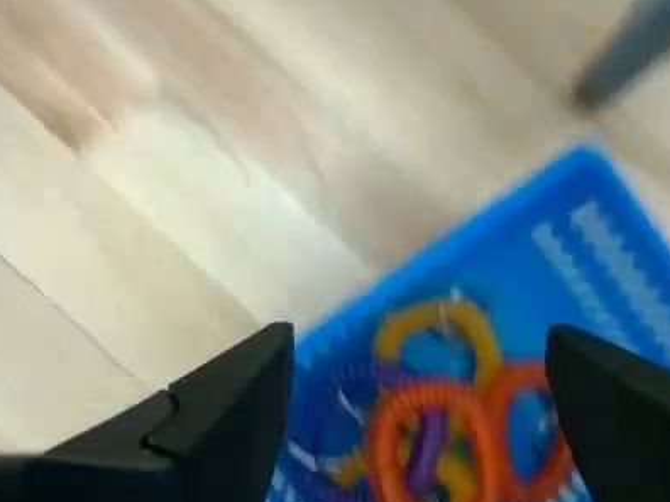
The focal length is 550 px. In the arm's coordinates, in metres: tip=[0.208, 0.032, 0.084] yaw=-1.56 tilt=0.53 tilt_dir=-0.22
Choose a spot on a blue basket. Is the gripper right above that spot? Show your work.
Blue basket: at (559, 257)
Spot straight below the gripper: (365, 340)
Gap right in the picture ≈ 0.075 m
Gap up in the picture ≈ 0.032 m
Picture right, in the arm's axes = (cos(yaw), sin(yaw)) = (cos(-1.56), sin(-1.56)) = (0.011, -1.000)
Picture up, in the arm's axes = (-sin(yaw), cos(yaw)) = (1.000, 0.011)
Move = gap right · picture right + gap up · picture up = 0.075 · (0.011, -1.000) + 0.032 · (1.000, 0.011) = (0.033, -0.075) m
New position = tip + move = (0.208, 0.032) + (0.033, -0.075) = (0.241, -0.043) m
Distance to move = √(0.033² + (-0.075)²) = 0.082 m
Lined up (within 0.02 m)? 0.082 ≥ 0.02, so no
